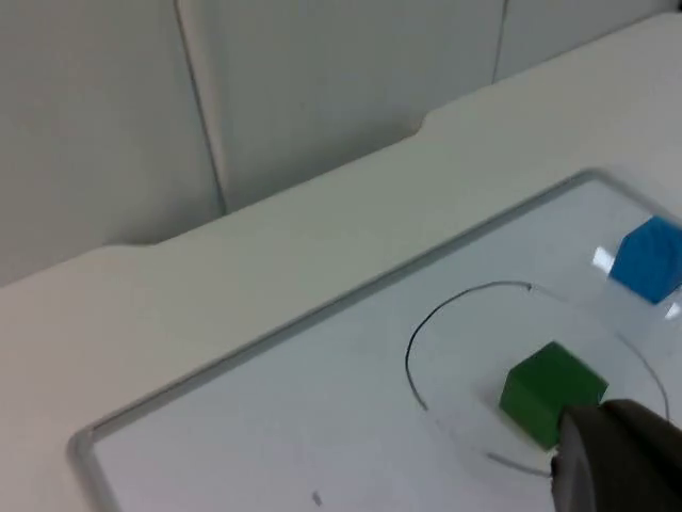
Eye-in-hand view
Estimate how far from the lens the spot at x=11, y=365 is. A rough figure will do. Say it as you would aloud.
fifty-six centimetres
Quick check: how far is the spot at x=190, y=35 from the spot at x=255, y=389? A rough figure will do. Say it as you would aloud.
thirty-one centimetres
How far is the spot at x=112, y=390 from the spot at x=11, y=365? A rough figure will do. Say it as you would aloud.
ten centimetres
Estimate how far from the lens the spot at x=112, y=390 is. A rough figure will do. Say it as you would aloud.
fifty-four centimetres
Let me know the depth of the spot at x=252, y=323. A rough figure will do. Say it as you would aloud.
fifty-eight centimetres
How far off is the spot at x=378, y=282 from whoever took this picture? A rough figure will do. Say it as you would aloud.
sixty-one centimetres
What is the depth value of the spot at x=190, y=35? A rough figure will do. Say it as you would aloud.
fifty-eight centimetres
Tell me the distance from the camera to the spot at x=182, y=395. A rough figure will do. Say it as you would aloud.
fifty-three centimetres
